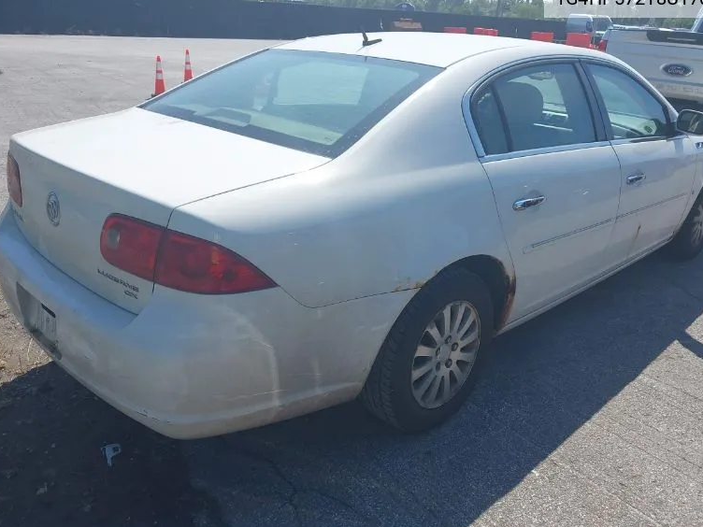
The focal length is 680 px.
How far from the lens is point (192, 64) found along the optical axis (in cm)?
1753

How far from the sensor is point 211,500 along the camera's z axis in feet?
8.52

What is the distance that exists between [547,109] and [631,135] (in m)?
0.89

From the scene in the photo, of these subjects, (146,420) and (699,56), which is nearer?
(146,420)

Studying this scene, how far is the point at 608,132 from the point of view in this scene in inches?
152

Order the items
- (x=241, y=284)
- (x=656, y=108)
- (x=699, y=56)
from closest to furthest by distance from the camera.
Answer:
(x=241, y=284)
(x=656, y=108)
(x=699, y=56)

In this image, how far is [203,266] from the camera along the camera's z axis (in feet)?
7.18

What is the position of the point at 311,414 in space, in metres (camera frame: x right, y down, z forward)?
(-0.18, 0.70, 3.16)

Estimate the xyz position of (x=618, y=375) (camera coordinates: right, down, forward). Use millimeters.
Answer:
(1432, 600, 3621)

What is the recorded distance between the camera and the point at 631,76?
4314 millimetres

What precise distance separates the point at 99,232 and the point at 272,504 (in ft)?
3.92

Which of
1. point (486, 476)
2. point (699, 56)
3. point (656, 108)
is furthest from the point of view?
point (699, 56)

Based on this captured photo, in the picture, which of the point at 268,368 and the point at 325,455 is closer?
the point at 268,368

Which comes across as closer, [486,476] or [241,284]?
[241,284]

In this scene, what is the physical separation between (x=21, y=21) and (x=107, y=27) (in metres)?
3.23

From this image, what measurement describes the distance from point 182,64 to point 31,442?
1590cm

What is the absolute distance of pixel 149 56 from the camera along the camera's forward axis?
18689mm

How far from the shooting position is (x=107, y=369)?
2.36 meters

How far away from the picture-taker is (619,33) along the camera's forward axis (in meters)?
8.22

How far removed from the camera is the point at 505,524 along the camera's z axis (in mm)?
2540

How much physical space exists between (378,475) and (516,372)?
1164 millimetres

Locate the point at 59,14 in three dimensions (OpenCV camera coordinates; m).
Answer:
(-10.81, -9.23, 25.54)

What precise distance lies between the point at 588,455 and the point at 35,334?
2380 mm
